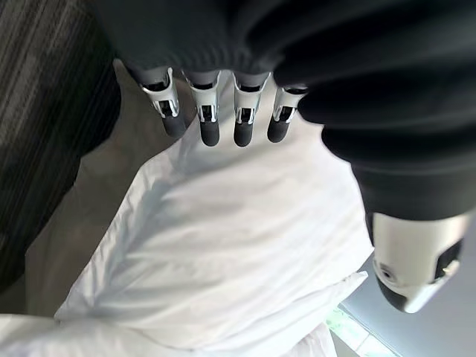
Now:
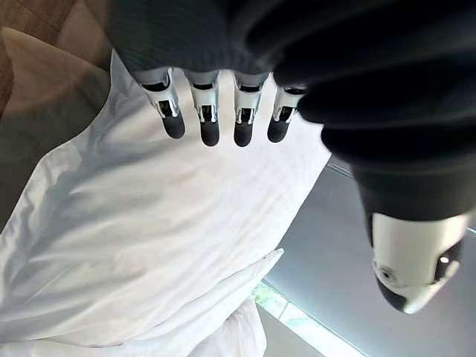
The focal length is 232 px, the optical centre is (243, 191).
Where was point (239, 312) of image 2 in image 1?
[311, 336]
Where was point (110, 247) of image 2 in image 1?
[192, 252]
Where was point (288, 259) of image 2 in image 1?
[373, 285]
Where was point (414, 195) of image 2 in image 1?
on the gripper
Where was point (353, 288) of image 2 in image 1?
[461, 334]
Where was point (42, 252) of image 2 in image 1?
[136, 249]
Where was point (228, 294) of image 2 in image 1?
[302, 316]
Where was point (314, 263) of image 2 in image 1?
hidden
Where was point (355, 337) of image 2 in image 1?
out of view
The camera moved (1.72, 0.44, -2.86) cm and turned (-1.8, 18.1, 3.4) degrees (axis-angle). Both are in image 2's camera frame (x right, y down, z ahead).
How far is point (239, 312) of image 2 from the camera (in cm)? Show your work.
Same point in image 1: (311, 336)
Lens distortion: small
Without the rotation = (311, 336) rotated by (1.8, -18.1, -3.4) degrees = (243, 318)
Disparity in y = 318 - 312 = 6 px, too small to triangulate
Estimated depth: about 105.5 cm
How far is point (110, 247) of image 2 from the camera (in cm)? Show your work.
Same point in image 1: (192, 252)
Lens distortion: small
Without the rotation = (192, 252) rotated by (1.8, -18.1, -3.4) degrees = (112, 257)
Disparity in y = 257 - 247 = 10 px
Pixels from centre = 257 - 191 = 66 px
Depth = (focal length * move down - pixels from centre * move ahead) / disparity = (232 * 0.44 - 66 * (-2.86)) / 10 = (102.08 - (-188.76)) / 10 = 290.84 / 10 = 29.1 cm
